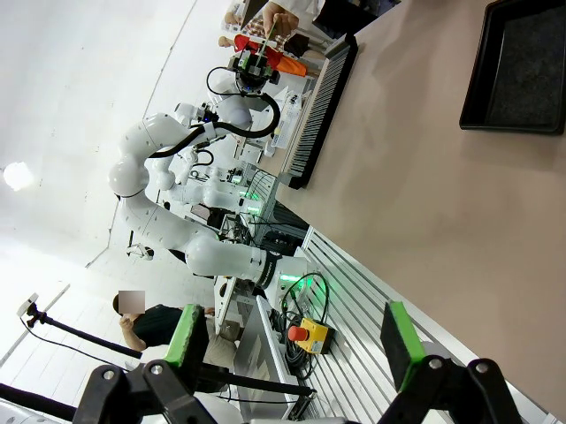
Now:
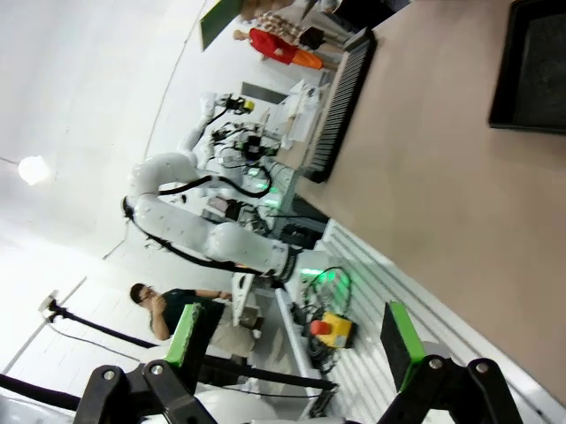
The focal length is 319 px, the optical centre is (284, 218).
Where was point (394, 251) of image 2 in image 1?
[368, 255]
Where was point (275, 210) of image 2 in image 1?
[256, 217]
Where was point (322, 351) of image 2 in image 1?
[300, 357]
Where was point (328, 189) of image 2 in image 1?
[307, 194]
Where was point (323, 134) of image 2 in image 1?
[302, 140]
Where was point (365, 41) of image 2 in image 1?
[346, 46]
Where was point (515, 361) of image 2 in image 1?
hidden
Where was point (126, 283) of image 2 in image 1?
[110, 291]
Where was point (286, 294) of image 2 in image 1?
[266, 301]
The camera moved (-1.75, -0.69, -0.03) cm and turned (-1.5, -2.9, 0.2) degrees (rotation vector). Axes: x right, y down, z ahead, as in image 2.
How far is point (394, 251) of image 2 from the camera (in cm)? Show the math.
Same point in image 1: (368, 255)
Lens distortion: too large to triangulate
Depth by eye ≈ 46.8 cm
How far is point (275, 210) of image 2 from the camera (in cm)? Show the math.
Same point in image 1: (256, 217)
Lens distortion: small
Without the rotation = (256, 217) rotated by (1.5, 2.9, -0.2) degrees = (272, 209)
Disparity in x = 272 - 275 = -3 px, too small to triangulate
Depth by eye ≈ 209.7 cm
